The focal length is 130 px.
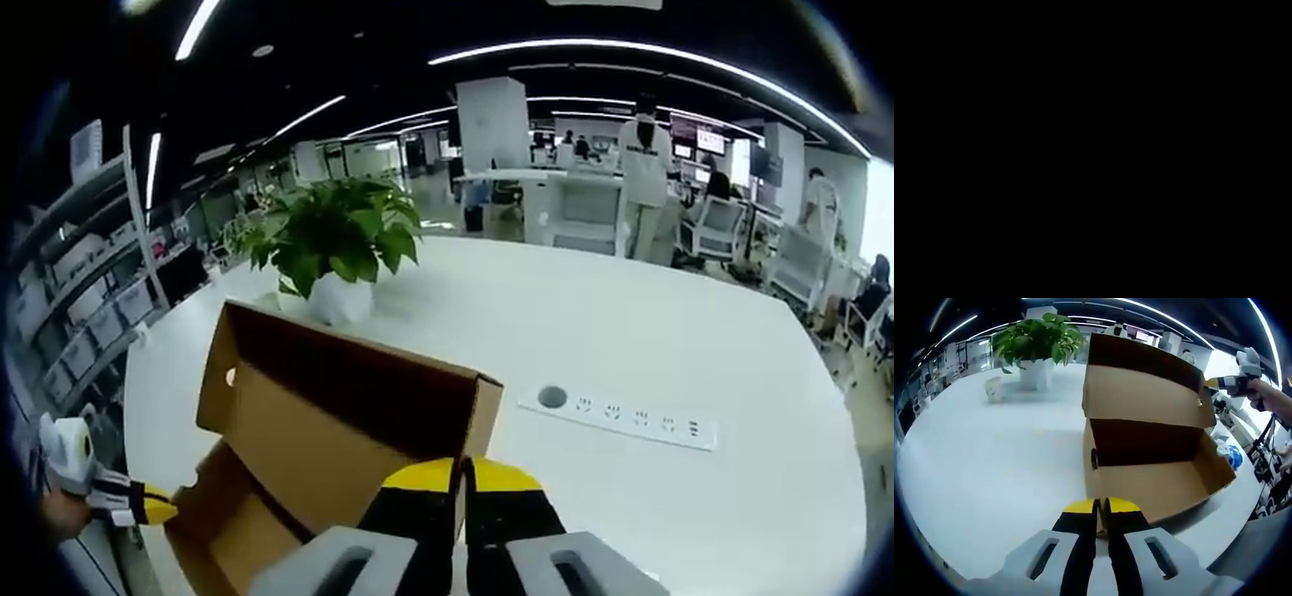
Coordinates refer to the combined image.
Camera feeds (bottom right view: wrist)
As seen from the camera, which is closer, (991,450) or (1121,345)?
(1121,345)

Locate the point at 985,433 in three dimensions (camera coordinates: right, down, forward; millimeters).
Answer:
(-296, -23, 250)

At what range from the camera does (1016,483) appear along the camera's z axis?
7.40 inches

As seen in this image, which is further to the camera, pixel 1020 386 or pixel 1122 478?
pixel 1020 386

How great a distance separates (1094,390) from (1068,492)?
17.1 centimetres

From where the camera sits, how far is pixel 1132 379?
218 millimetres

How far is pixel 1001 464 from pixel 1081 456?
0.548 ft

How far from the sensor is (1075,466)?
0.783 feet

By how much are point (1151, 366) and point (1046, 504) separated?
314 millimetres

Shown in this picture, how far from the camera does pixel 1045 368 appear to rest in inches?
15.61

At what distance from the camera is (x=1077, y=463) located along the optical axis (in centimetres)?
24.3

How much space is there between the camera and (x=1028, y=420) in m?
0.31

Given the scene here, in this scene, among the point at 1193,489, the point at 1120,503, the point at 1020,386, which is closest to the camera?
the point at 1120,503

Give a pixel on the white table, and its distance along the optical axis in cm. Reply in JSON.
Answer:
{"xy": [987, 472], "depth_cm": 18.4}

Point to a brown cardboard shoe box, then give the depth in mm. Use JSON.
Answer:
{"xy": [1155, 484], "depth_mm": 219}

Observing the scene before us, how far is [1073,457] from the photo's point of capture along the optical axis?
252mm

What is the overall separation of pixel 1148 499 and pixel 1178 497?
0.223ft

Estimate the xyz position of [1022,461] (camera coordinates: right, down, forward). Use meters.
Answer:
(-0.146, 0.037, 0.221)

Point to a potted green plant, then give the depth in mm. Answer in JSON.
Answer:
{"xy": [1037, 344], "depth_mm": 298}

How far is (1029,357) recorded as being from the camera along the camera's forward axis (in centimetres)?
32.0
